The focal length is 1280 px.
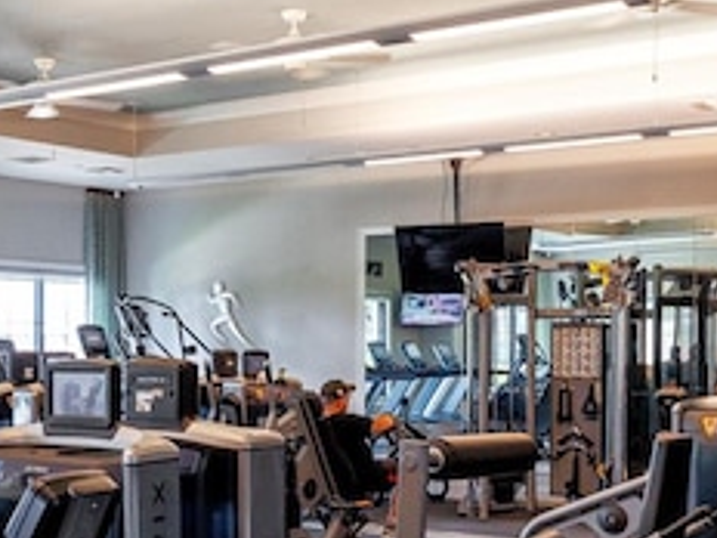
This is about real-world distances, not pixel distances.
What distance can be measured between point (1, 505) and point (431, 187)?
9405 mm

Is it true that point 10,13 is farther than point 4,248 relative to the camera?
No

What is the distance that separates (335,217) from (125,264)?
265cm

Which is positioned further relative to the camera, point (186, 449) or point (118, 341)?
point (118, 341)

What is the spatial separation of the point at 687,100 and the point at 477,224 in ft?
8.79

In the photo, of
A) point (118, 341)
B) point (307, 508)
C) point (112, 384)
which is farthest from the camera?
point (118, 341)

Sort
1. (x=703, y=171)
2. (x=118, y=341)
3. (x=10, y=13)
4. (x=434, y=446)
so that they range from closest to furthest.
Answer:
1. (x=434, y=446)
2. (x=10, y=13)
3. (x=703, y=171)
4. (x=118, y=341)

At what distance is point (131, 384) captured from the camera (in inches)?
116

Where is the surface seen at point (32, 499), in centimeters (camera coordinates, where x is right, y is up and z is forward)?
(-62, -43, 235)

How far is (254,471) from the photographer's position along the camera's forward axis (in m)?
2.89

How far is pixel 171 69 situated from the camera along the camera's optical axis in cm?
711

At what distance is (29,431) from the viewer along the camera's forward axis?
9.58 ft

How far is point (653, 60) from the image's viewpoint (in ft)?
31.1

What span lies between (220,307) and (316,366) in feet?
3.95

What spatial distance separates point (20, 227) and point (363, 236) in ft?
11.2

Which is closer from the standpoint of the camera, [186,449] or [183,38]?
[186,449]

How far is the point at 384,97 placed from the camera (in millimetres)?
10541

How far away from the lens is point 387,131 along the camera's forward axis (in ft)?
34.0

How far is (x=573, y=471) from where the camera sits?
1019 cm

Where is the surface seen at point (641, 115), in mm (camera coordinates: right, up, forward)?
(1973, 1055, 9676)

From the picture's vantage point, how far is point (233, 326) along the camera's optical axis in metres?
12.8

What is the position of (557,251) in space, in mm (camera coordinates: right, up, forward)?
(2265, 159, 15423)

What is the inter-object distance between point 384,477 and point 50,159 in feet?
17.7
